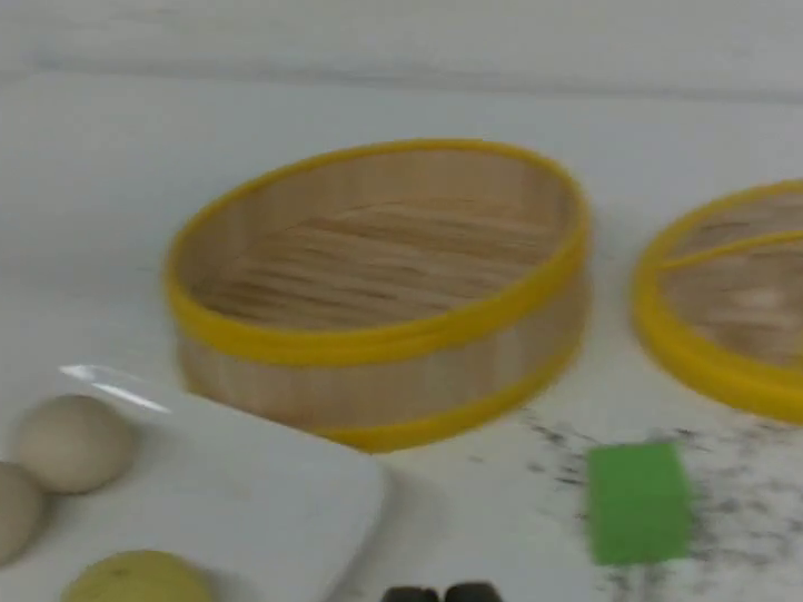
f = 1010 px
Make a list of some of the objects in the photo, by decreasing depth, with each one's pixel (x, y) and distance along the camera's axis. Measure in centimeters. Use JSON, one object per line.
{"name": "round bamboo steamer basket", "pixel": [392, 296], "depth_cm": 52.9}
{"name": "beige dough ball", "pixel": [70, 444], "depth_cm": 44.4}
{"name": "green block", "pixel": [640, 501], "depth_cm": 37.0}

